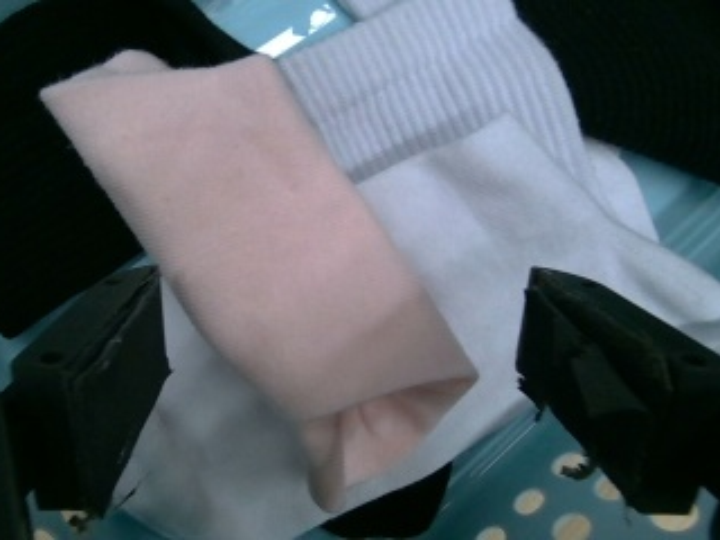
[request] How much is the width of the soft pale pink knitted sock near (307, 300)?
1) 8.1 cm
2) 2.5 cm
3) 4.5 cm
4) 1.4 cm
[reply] 3
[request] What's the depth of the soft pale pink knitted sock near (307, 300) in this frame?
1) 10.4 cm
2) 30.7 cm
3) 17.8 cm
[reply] 1
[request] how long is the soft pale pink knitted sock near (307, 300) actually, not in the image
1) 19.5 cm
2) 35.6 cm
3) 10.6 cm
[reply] 3
